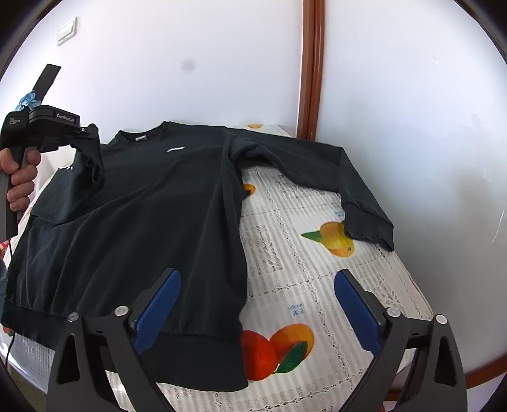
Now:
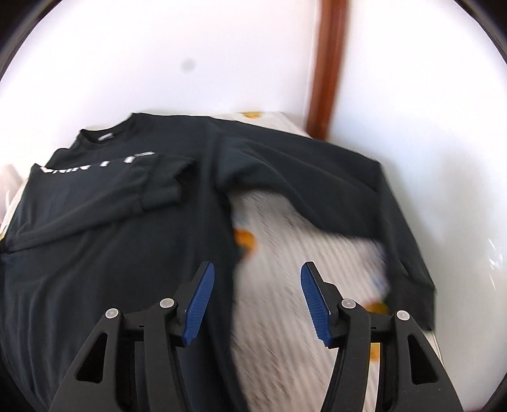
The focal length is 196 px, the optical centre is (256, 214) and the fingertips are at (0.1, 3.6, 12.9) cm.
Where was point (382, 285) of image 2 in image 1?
[340, 213]
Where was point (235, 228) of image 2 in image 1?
[243, 183]
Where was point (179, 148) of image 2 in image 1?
[202, 146]
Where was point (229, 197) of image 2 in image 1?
[239, 169]
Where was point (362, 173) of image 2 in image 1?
[330, 156]
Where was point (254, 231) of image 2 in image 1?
[255, 185]
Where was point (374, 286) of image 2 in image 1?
[335, 215]
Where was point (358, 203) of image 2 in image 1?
[325, 172]
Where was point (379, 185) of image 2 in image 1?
[341, 161]
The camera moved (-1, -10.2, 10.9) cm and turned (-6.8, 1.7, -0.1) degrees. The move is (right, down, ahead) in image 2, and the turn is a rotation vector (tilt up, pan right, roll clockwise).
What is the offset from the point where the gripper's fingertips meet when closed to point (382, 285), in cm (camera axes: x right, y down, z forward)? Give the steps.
Same point in image 1: (340, 213)
Lens distortion: too large to triangulate
Depth: about 16.2 cm
Right of the camera: about 12.9 cm
Down from the camera: about 7.2 cm
Offset = (right, down, depth) - fingertips = (12.9, 7.2, 16.2) - (0.1, 3.6, 12.9) = (12.8, 3.6, 3.3) cm
Is that point where the fingertips would close? no
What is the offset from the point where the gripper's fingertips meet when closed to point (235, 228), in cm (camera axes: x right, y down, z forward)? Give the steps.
Same point in image 1: (243, 183)
Lens distortion: small
Without the rotation = (243, 183) rotated by (6.8, -1.7, 0.1) degrees = (237, 158)
Shift in y = 158 - 228 = -70 px
Pixels from centre = 158 - 214 = -56 px
Depth = (focal length * move down - pixels from centre * move ahead) / shift = (196 * (-10.2) - (-56) * 10.9) / (-70) = (-1999.2 - (-610.4)) / (-70) = -1388.8 / (-70) = 19.8 cm
Right of the camera = (x - centre x) * depth / focal length = (235 - 256) * 19.8 / 196 = -2.1 cm
Down from the camera = (y - centre y) * depth / focal length = (228 - 214) * 19.8 / 196 = 1.4 cm
Offset = (right, down, depth) - fingertips = (-2.1, 1.4, 19.8) - (0.1, 3.6, 12.9) = (-2.2, -2.2, 6.9) cm
Is that point where the fingertips would close? no
